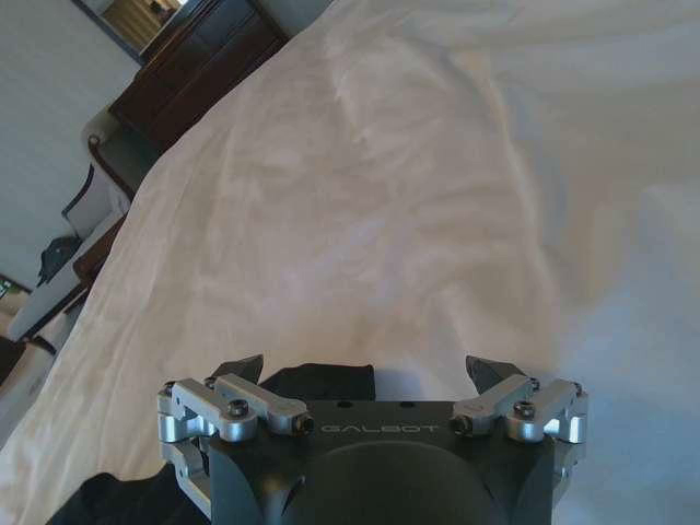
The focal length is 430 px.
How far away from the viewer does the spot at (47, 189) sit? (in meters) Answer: It's 3.418 m away.
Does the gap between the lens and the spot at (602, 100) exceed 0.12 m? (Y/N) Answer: Y.
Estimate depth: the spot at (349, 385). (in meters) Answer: Roughly 0.273 m.
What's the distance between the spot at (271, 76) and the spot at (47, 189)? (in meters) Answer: Around 3.240 m.
